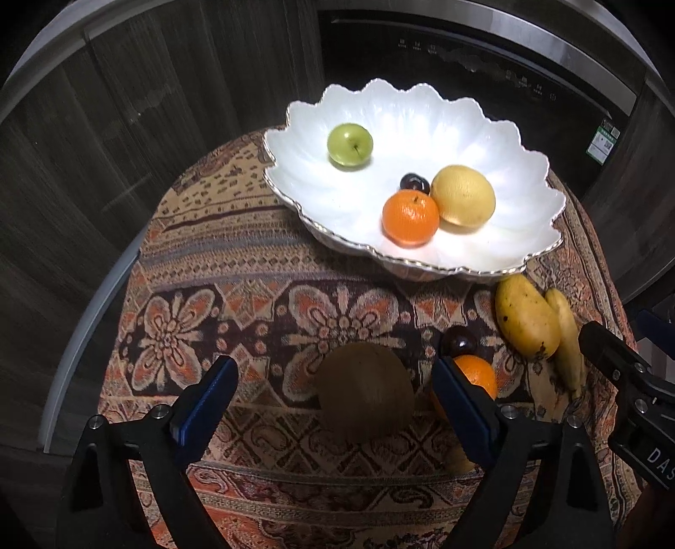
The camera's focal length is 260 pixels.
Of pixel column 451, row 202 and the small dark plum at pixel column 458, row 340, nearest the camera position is the small dark plum at pixel column 458, row 340.
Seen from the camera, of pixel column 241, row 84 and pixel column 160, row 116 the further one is pixel column 241, row 84.
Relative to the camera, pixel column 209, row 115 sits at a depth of 31.6 cm.
